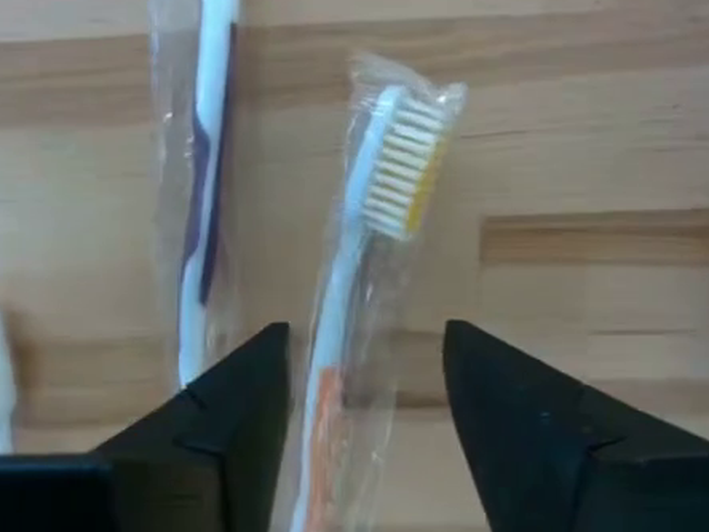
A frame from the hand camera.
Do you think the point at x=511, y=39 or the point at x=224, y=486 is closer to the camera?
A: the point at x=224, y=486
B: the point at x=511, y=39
A
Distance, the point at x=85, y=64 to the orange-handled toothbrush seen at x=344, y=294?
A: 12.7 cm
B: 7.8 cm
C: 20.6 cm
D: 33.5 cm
B
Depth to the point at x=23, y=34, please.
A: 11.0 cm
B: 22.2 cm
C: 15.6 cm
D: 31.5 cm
A
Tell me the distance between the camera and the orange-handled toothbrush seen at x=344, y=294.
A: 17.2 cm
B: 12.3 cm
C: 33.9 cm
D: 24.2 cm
B
